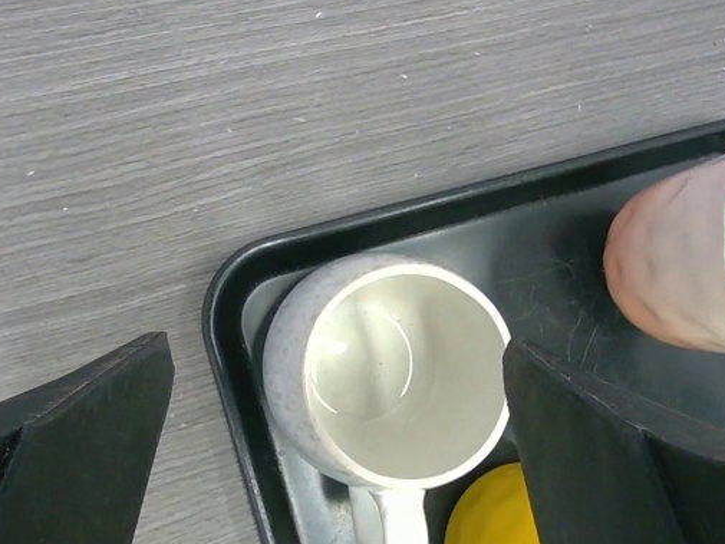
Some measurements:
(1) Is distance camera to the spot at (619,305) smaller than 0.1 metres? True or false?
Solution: false
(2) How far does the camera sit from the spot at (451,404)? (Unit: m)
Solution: 0.234 metres
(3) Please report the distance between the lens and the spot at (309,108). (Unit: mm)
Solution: 283 millimetres
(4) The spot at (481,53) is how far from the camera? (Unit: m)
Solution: 0.309 metres
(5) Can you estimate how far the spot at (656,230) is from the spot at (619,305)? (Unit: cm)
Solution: 4.9 centimetres
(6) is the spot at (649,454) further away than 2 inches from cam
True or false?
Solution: true
